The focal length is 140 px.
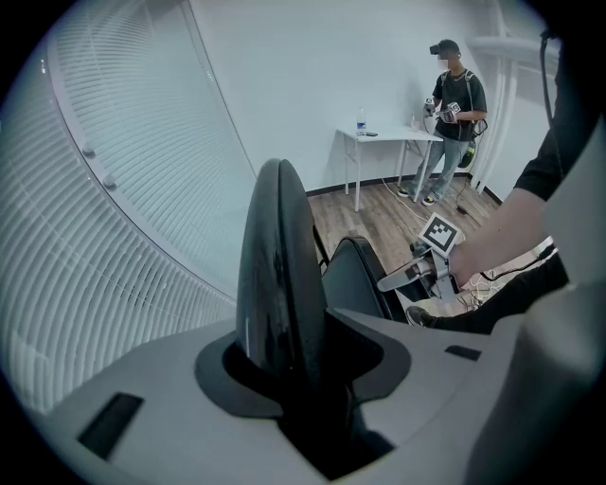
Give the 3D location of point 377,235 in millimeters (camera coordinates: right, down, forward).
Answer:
(699, -61, 1240)

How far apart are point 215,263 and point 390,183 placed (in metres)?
2.175

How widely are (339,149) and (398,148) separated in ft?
2.516

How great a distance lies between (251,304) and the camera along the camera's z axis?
0.070m

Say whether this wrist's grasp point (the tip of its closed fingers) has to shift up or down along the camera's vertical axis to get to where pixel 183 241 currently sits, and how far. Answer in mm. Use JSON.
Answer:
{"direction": "up", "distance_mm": 57}

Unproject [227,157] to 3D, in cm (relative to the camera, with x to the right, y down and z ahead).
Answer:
(-51.0, -57.9, 83.3)

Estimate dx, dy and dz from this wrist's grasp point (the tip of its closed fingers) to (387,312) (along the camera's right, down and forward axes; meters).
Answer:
(0.157, 0.083, 0.127)

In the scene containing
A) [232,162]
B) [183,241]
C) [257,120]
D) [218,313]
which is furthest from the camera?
[257,120]

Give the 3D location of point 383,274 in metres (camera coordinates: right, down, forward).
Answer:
(0.174, 0.070, 0.280)

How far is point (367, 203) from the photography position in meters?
1.547

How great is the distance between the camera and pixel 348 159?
145.5 cm

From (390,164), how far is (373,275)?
1913 millimetres

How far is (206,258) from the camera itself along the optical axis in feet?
1.783

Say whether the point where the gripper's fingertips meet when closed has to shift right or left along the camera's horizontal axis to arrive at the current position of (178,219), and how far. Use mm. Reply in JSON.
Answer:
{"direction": "left", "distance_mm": 459}

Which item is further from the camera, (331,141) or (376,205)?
(376,205)

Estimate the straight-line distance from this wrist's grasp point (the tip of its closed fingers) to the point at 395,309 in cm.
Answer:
23.1

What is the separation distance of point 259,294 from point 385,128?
1.724m

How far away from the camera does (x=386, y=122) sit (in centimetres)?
112.4

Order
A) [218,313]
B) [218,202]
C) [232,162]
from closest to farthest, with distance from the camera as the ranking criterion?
[218,313] < [218,202] < [232,162]

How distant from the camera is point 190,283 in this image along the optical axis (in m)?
0.433

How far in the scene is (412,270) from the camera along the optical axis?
221 mm

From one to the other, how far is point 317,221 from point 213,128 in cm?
121.9

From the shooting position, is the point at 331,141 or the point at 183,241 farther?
the point at 331,141

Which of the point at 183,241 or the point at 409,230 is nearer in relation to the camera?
the point at 183,241

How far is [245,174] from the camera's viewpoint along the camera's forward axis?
1.088m

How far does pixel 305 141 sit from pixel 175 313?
1639 millimetres

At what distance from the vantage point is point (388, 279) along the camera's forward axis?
0.247 metres
